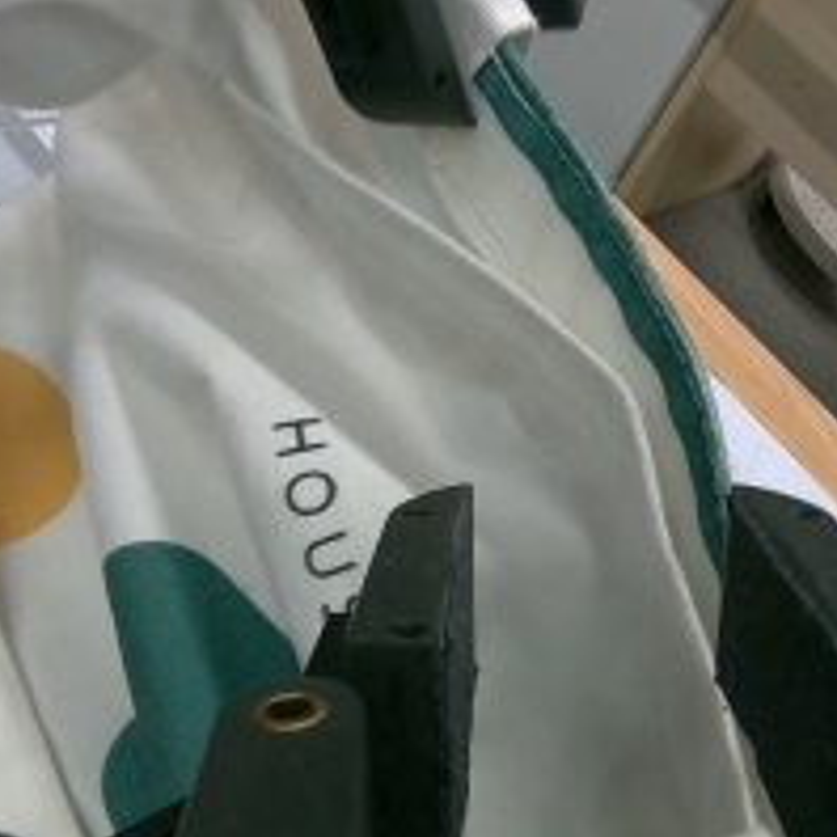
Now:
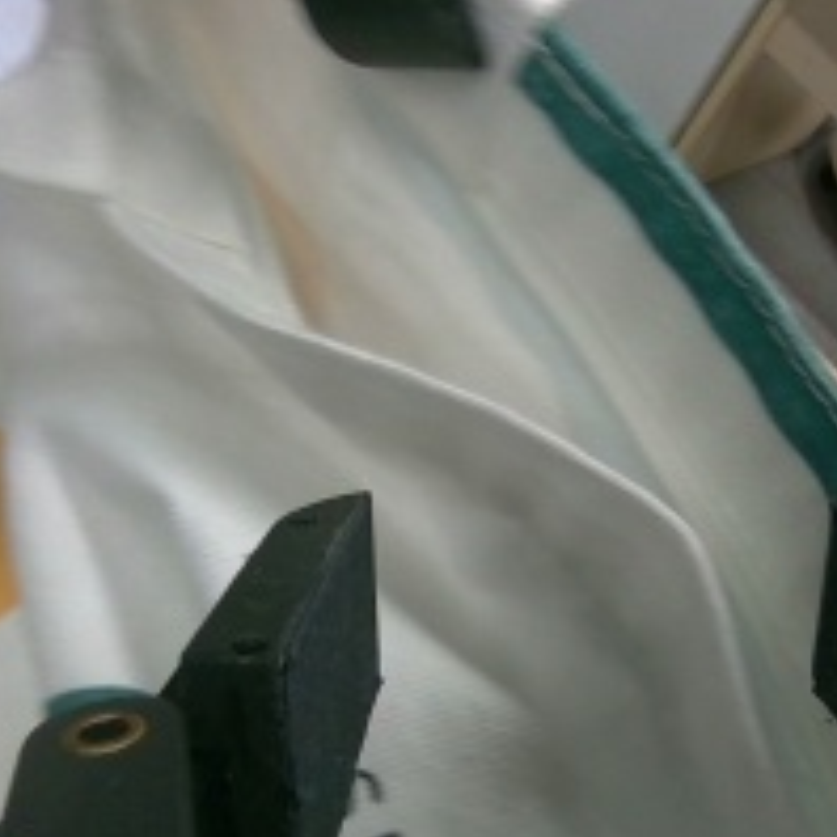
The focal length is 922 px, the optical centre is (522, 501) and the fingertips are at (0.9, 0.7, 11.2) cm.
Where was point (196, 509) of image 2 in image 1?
[231, 389]
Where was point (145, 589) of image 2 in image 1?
[189, 465]
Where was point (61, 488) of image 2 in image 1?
[117, 380]
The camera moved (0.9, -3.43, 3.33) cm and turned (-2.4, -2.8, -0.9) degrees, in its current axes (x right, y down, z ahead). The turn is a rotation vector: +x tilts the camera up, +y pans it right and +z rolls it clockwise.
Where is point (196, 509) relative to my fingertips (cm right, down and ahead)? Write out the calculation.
In image 1: (231, 389)
Lens distortion: small
Without the rotation = (231, 389) rotated by (2.4, 2.8, 0.9) degrees = (280, 347)
Disparity in y = 347 - 509 = -162 px
Pixels from centre = 347 - 501 = -154 px
Depth = (focal length * move down - pixels from centre * move ahead) / disparity = (922 * (-3.43) - (-154) * 3.33) / (-162) = (-3162.46 - (-512.82)) / (-162) = -2649.64 / (-162) = 16.4 cm
Right of the camera = (x - centre x) * depth / focal length = (196 - 522) * 16.4 / 922 = -5.8 cm
Down from the camera = (y - centre y) * depth / focal length = (509 - 501) * 16.4 / 922 = 0.1 cm
Offset = (right, down, depth) - fingertips = (-5.8, 0.1, 16.4) - (0.9, 0.7, 11.2) = (-6.7, -0.6, 5.2) cm
Between the fingers? no
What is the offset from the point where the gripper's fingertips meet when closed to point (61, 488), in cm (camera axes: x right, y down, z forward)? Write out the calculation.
In image 1: (117, 380)
Lens distortion: small
Without the rotation = (117, 380) rotated by (2.4, 2.8, 0.9) degrees = (169, 337)
Disparity in y = 337 - 488 = -151 px
Pixels from centre = 337 - 501 = -164 px
Depth = (focal length * move down - pixels from centre * move ahead) / disparity = (922 * (-3.43) - (-164) * 3.33) / (-151) = (-3162.46 - (-546.12)) / (-151) = -2616.34 / (-151) = 17.3 cm
Right of the camera = (x - centre x) * depth / focal length = (61 - 522) * 17.3 / 922 = -8.7 cm
Down from the camera = (y - centre y) * depth / focal length = (488 - 501) * 17.3 / 922 = -0.2 cm
Offset = (right, down, depth) - fingertips = (-8.7, -0.2, 17.3) - (0.9, 0.7, 11.2) = (-9.6, -0.9, 6.1) cm
Between the fingers? no
